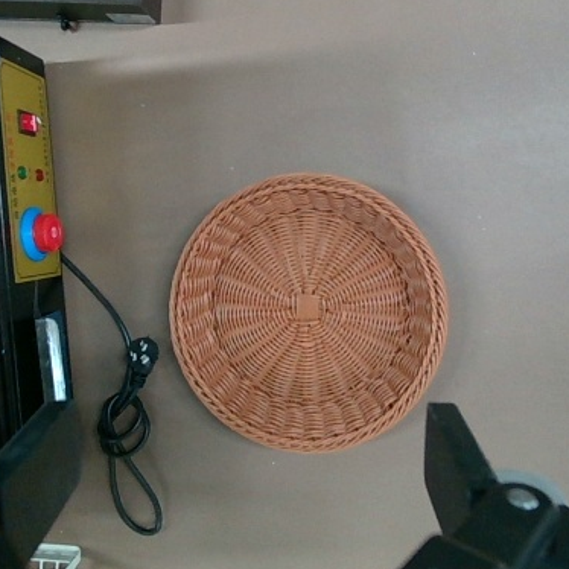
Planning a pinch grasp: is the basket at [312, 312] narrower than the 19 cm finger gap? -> No
